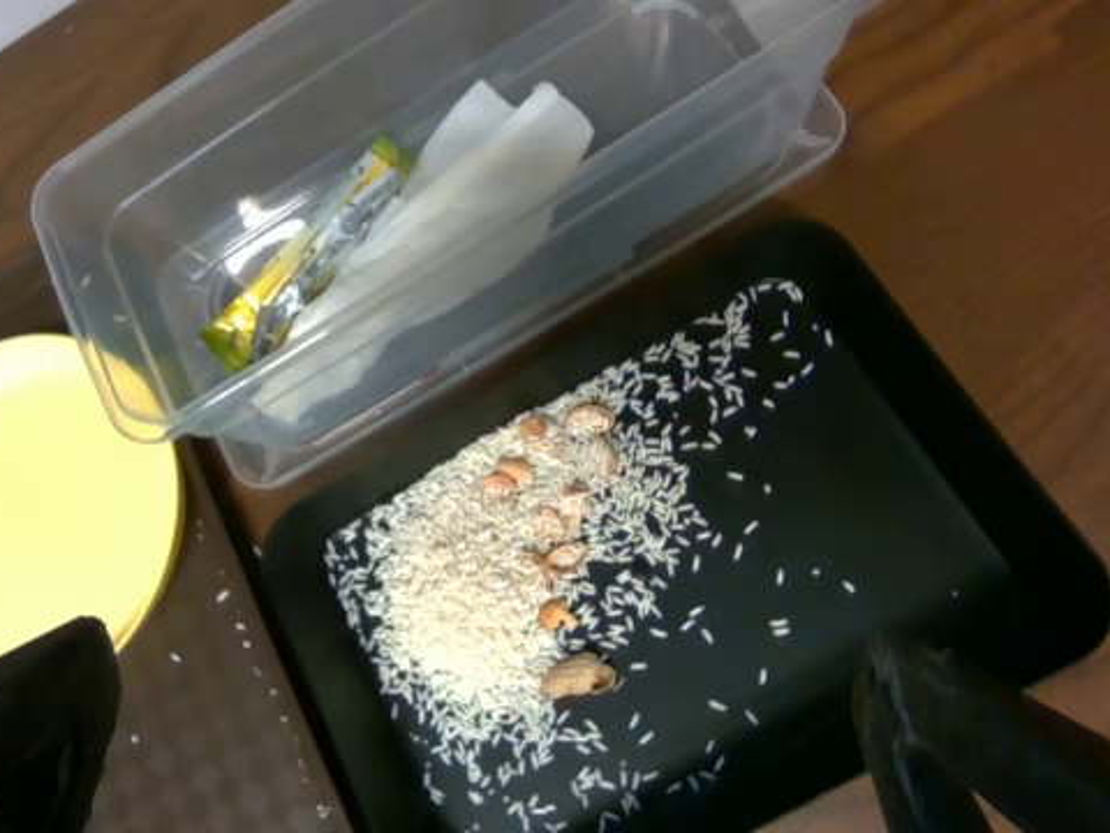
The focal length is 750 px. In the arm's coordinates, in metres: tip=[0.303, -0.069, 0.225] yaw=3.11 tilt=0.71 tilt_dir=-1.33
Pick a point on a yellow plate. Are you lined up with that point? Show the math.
Yellow plate: at (17, 517)
Where the gripper would land if lowered straight down: (601, 632)
Offset right in the image ≈ -0.296 m
Offset up in the image ≈ 0.052 m
Image right, in the arm's axes = (cos(yaw), sin(yaw)) = (cos(3.11), sin(3.11)) = (-1.000, 0.032)
Image up, in the arm's axes = (-sin(yaw), cos(yaw)) = (-0.032, -1.000)
Move = offset right × image right + offset up × image up = -0.296 × (-1.000, 0.032) + 0.052 × (-0.032, -1.000) = (0.294, -0.061) m
New position = tip + move = (0.303, -0.069) + (0.294, -0.061) = (0.597, -0.130) m
Length of the move = √(0.294² + (-0.061)²) = 0.300 m
Lined up (within 0.02 m)? 0.300 ≥ 0.02, so no
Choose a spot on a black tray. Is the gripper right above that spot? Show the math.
Black tray: at (912, 510)
Where the gripper would land if lowered straight down: (601, 632)
Offset right in the image ≈ 0.124 m
Offset up in the image ≈ 0.049 m
Image right, in the arm's axes = (cos(yaw), sin(yaw)) = (cos(3.11), sin(3.11)) = (-1.000, 0.032)
Image up, in the arm's axes = (-sin(yaw), cos(yaw)) = (-0.032, -1.000)
Move = offset right × image right + offset up × image up = 0.124 × (-1.000, 0.032) + 0.049 × (-0.032, -1.000) = (-0.126, -0.045) m
New position = tip + move = (0.303, -0.069) + (-0.126, -0.045) = (0.177, -0.114) m
Length of the move = √((-0.126)² + (-0.045)²) = 0.134 m
Lined up (within 0.02 m)? 0.134 ≥ 0.02, so no
